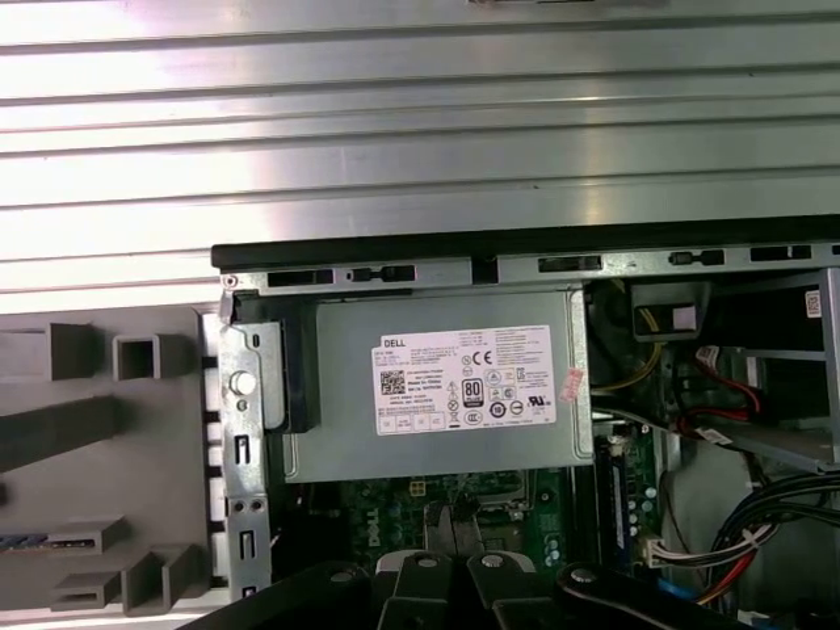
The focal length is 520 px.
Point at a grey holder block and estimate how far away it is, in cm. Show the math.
Position in the image: (57, 351)
Opposite edges: (47, 325), (51, 380)
Size in pixels = sqrt((51 - 47)^2 + (380 - 325)^2) = 55 px
Actual size ≈ 3.6 cm
Distance from the camera = focal length * actual size / size in pixels = 520 * 3.6 / 55 = 34.0 cm
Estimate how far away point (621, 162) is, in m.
0.391
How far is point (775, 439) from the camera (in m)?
0.267
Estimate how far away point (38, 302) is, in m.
0.380
